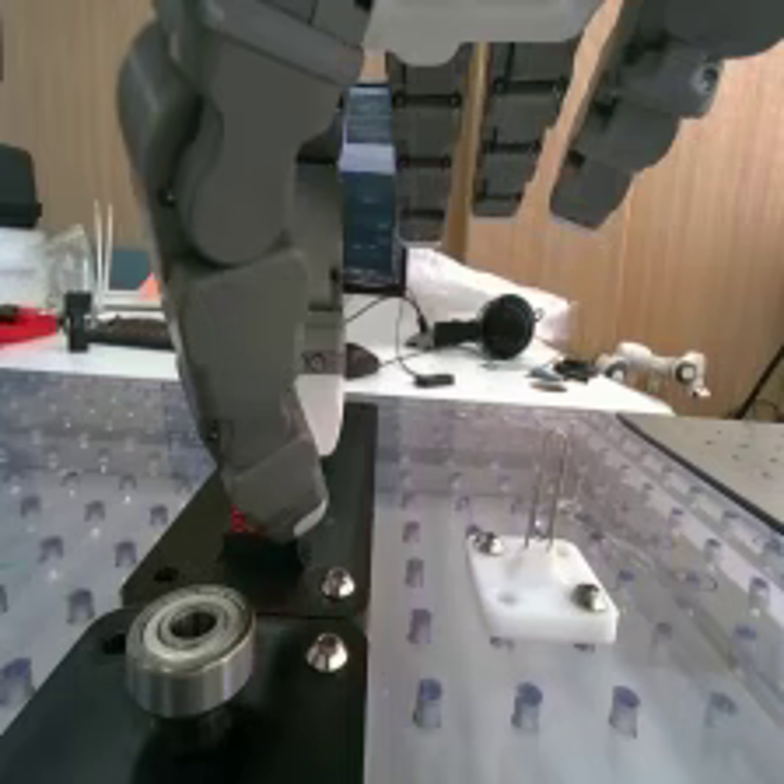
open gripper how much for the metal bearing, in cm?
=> approx. 2 centimeters
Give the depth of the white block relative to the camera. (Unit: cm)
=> approx. 14 centimeters
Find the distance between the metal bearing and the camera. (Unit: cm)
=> approx. 9 centimeters
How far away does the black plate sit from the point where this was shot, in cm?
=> approx. 19 centimeters
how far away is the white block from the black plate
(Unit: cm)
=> approx. 7 centimeters
